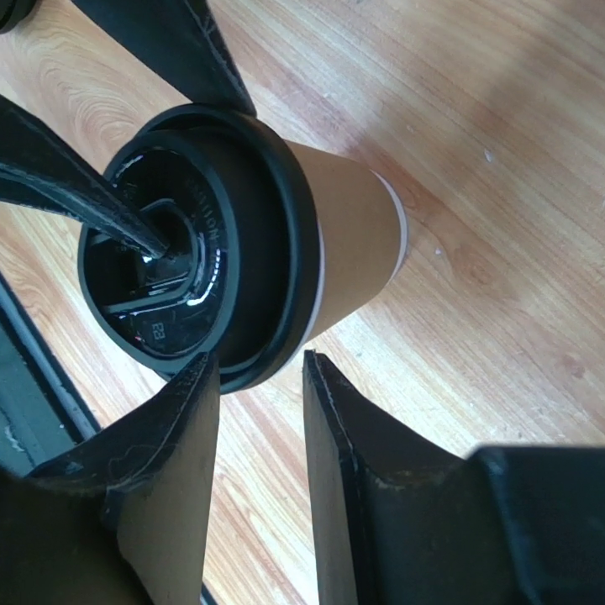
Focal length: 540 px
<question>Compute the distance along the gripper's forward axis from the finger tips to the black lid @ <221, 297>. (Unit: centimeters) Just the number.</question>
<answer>1.2</answer>
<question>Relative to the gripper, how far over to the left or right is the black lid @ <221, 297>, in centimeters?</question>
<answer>left: 1.0</answer>
